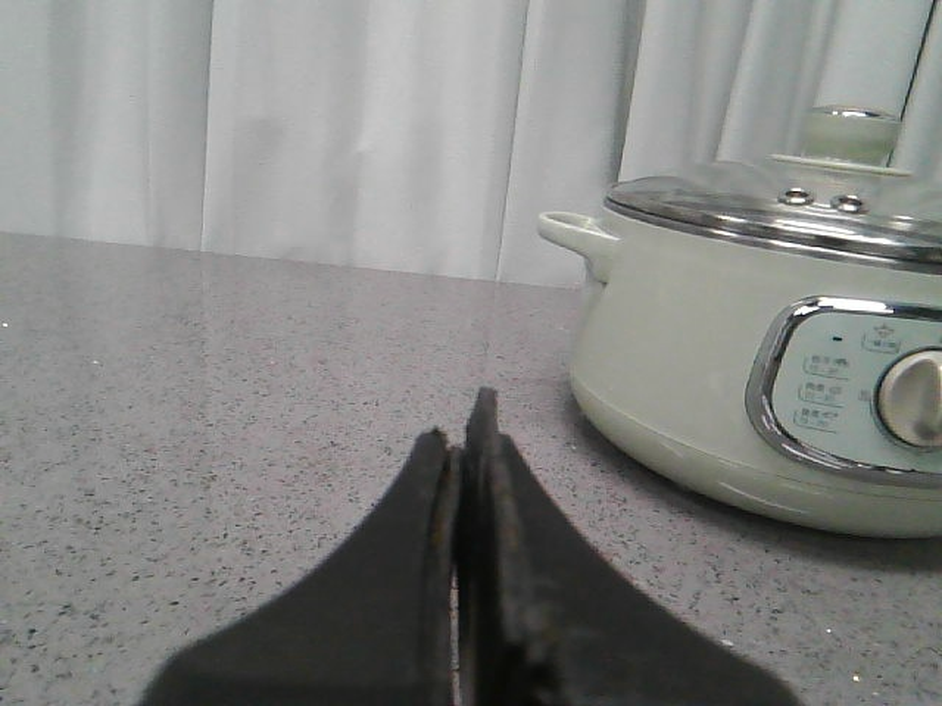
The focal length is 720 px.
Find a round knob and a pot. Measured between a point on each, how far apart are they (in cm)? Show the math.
Round knob: at (910, 386), depth ≈ 28.1 cm
Pot: at (757, 353), depth ≈ 30.5 cm
Difference in the image plane ≈ 5.0 cm
Depth difference = 30.5 − 28.1 = 2.4 cm
Straight-line distance = √(difference in the image plane² + depth difference²) = √(5.0² + 2.4²) = 5.5 cm
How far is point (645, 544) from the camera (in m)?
0.312
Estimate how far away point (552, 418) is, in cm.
43.7
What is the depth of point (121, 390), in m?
0.411
